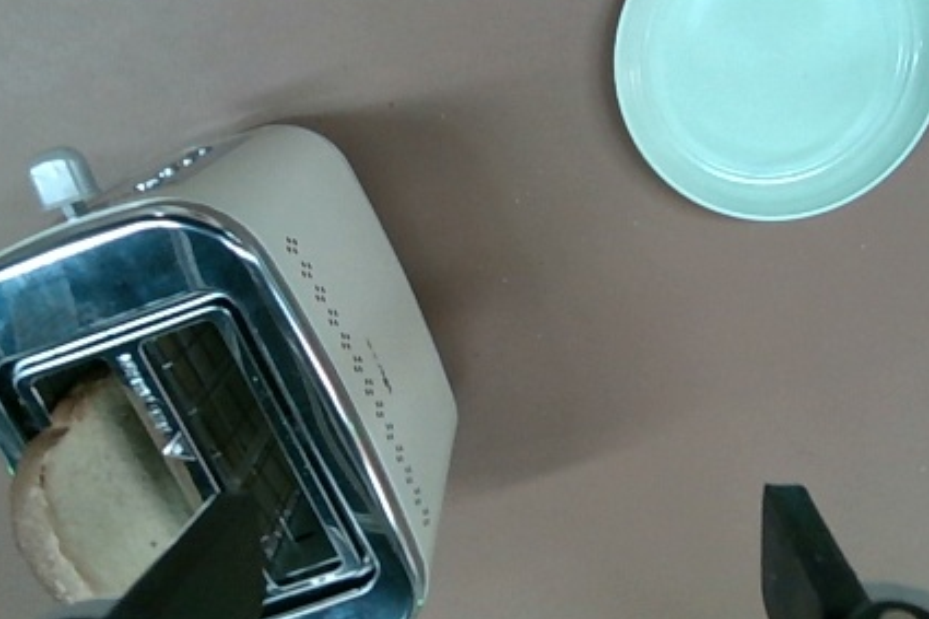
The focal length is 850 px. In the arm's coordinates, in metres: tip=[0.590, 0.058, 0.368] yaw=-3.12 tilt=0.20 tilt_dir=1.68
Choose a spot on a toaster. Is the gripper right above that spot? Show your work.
Toaster: at (230, 281)
Going straight down, the gripper lands at: (541, 112)
Offset right in the picture: about -0.129 m
Offset up in the picture: about -0.030 m
Picture right, in the arm's axes = (cos(yaw), sin(yaw)) = (cos(-3.12), sin(-3.12)) = (-1.000, -0.022)
Picture up, in the arm's axes = (-sin(yaw), cos(yaw)) = (0.022, -1.000)
Move = offset right * picture right + offset up * picture up = -0.129 * (-1.000, -0.022) + (-0.030) * (0.022, -1.000) = (0.128, 0.033) m
Goal = tip + move = (0.590, 0.058) + (0.128, 0.033) = (0.718, 0.091) m
Distance to move = sqrt(0.128^2 + 0.033^2) = 0.132 m
Lined up (within 0.02 m)? 0.132 >= 0.02, so no
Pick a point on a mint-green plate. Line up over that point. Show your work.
Mint-green plate: at (779, 62)
Going straight down, the gripper lands at: (541, 112)
Offset right in the picture: about 0.146 m
Offset up in the picture: about 0.028 m
Picture right, in the arm's axes = (cos(yaw), sin(yaw)) = (cos(-3.12), sin(-3.12)) = (-1.000, -0.022)
Picture up, in the arm's axes = (-sin(yaw), cos(yaw)) = (0.022, -1.000)
Move = offset right * picture right + offset up * picture up = 0.146 * (-1.000, -0.022) + 0.028 * (0.022, -1.000) = (-0.145, -0.031) m
Goal = tip + move = (0.590, 0.058) + (-0.145, -0.031) = (0.445, 0.027) m
Distance to move = sqrt((-0.145)^2 + (-0.031)^2) = 0.148 m
Lined up to begin with (within 0.02 m)? 0.148 >= 0.02, so no
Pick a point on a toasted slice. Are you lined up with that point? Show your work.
Toasted slice: at (99, 504)
Going straight down, the gripper lands at: (541, 112)
Offset right in the picture: about -0.190 m
Offset up in the picture: about -0.121 m
Picture right, in the arm's axes = (cos(yaw), sin(yaw)) = (cos(-3.12), sin(-3.12)) = (-1.000, -0.022)
Picture up, in the arm's axes = (-sin(yaw), cos(yaw)) = (0.022, -1.000)
Move = offset right * picture right + offset up * picture up = -0.190 * (-1.000, -0.022) + (-0.121) * (0.022, -1.000) = (0.187, 0.125) m
Goal = tip + move = (0.590, 0.058) + (0.187, 0.125) = (0.777, 0.183) m
Distance to move = sqrt(0.187^2 + 0.125^2) = 0.225 m
Lined up (within 0.02 m)? 0.225 >= 0.02, so no
